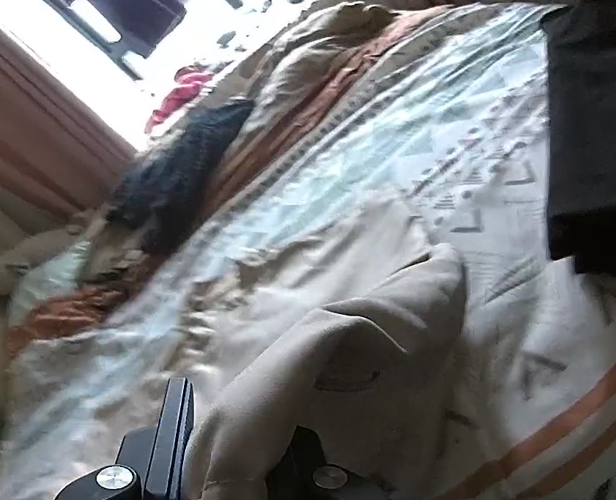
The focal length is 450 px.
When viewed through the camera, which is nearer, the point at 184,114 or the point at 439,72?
the point at 439,72

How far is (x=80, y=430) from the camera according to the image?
72.2 centimetres

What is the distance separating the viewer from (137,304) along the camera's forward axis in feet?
3.327

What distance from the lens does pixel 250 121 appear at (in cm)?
123.5

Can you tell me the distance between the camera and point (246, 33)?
2.035 m

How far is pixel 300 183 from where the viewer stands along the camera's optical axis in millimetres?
863

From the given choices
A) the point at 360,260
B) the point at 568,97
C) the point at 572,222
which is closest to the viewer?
the point at 572,222

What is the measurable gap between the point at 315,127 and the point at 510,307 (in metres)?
0.741

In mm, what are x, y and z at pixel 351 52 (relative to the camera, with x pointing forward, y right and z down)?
(1159, 138, -537)

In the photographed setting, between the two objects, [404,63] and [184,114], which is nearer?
[404,63]

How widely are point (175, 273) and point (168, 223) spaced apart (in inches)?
7.10

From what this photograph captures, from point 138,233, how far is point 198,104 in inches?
27.28

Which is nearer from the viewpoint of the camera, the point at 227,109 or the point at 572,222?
the point at 572,222

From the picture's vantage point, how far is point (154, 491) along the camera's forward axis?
7.3 centimetres

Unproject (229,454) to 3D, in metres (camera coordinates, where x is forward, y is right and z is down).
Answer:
(0.084, -0.015, 0.041)

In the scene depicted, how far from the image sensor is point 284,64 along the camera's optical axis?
4.083ft

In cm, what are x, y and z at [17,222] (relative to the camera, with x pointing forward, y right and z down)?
(180.3, -133.8, -14.9)

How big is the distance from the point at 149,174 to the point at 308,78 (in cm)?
61.4

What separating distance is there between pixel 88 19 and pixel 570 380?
290.3 cm

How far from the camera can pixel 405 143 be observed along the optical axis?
2.241 ft

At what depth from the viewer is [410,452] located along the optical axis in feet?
0.887

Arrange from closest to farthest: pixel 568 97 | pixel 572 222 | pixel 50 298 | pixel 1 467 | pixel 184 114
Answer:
pixel 572 222, pixel 568 97, pixel 1 467, pixel 50 298, pixel 184 114

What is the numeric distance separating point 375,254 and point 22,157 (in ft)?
5.876
